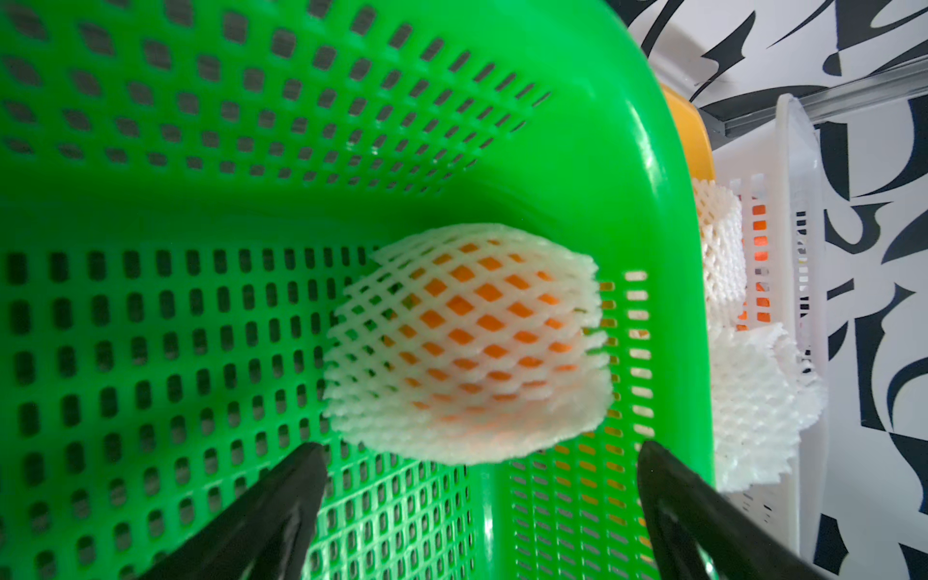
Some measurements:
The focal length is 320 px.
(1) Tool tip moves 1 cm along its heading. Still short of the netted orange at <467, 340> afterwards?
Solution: Yes.
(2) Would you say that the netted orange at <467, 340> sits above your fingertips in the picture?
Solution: Yes.
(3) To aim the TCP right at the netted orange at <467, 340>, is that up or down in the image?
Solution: The gripper, to aim squarely at the netted orange at <467, 340>, must move in the image up.
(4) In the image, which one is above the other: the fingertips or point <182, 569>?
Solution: In the image, the fingertips are above point <182, 569>.
